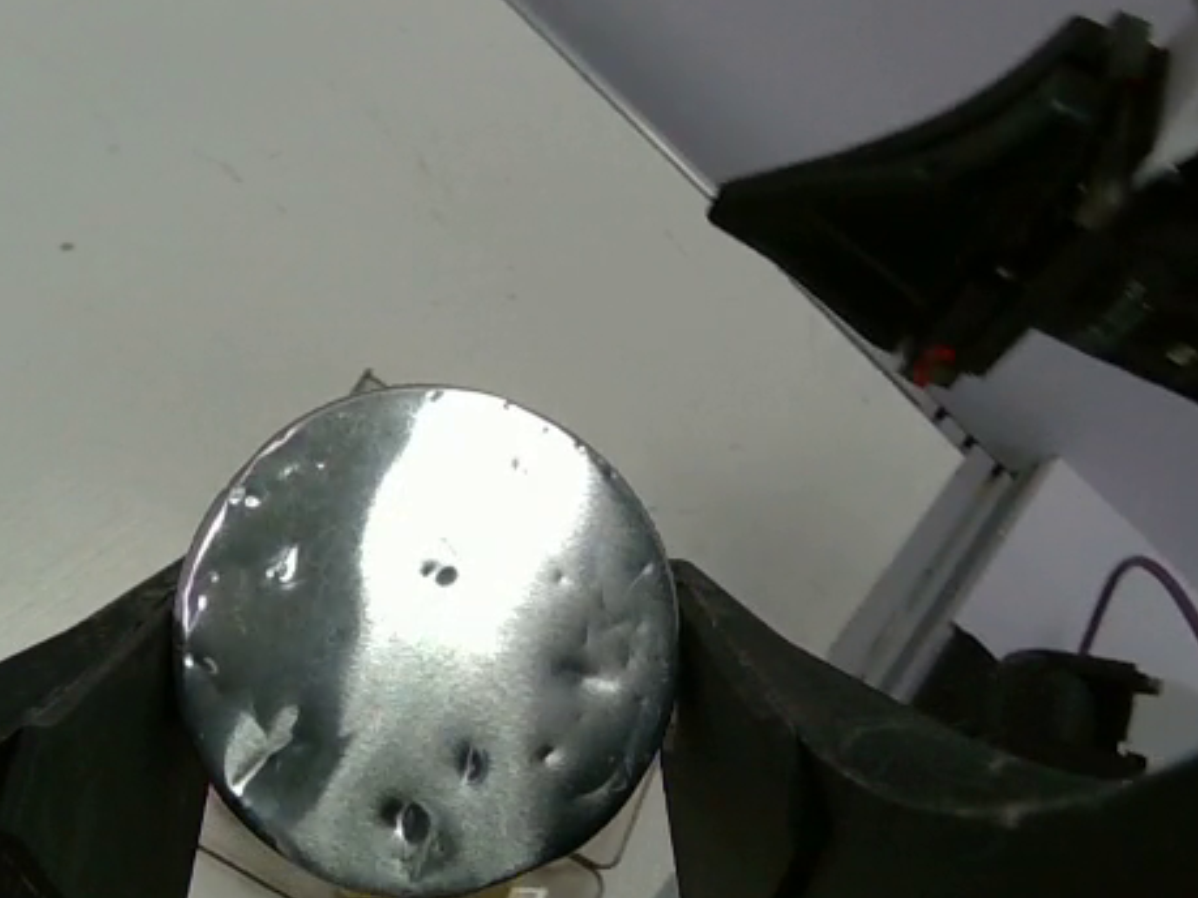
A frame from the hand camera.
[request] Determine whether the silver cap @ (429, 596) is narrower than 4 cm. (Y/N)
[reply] N
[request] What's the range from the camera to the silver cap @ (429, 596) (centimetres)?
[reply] around 11.9 cm
